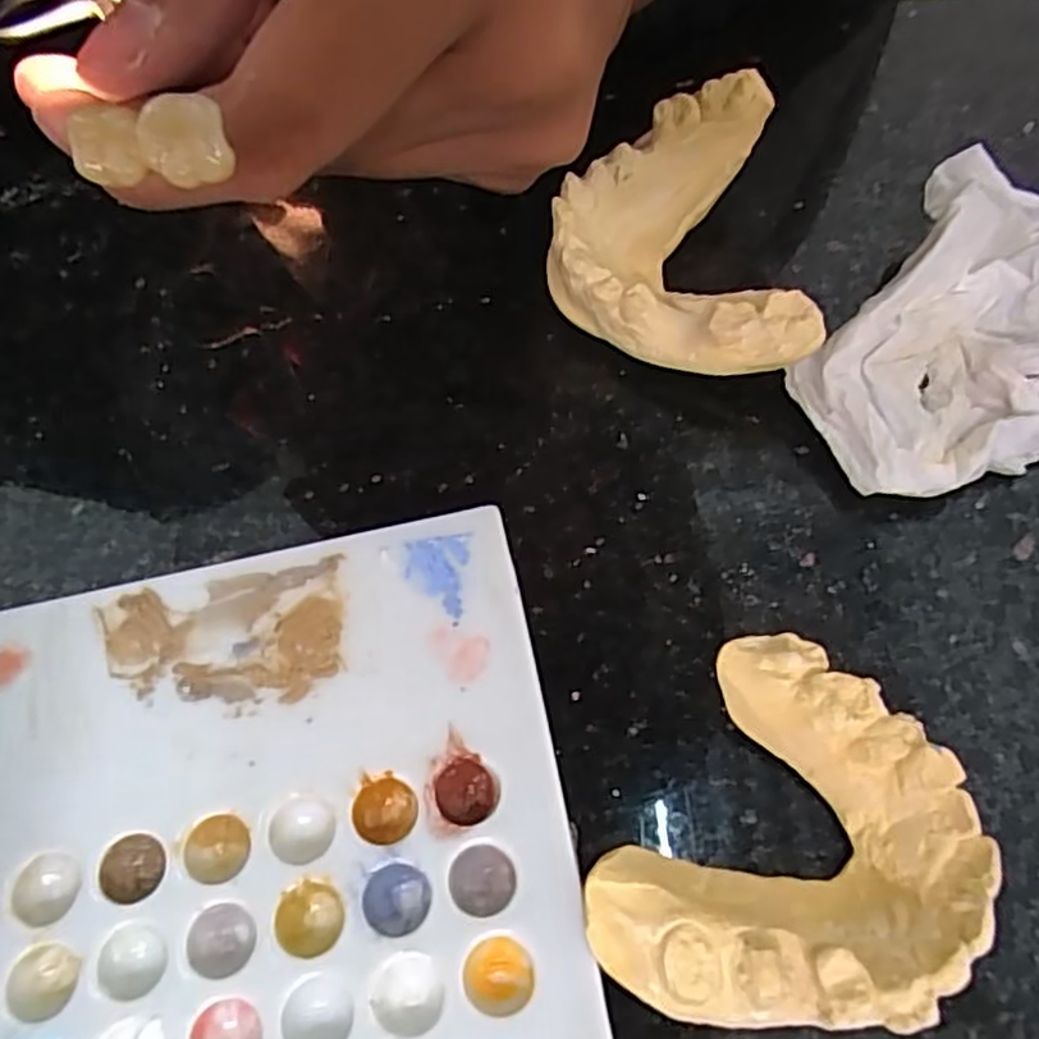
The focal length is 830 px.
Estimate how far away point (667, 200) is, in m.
0.17
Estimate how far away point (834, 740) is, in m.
0.12
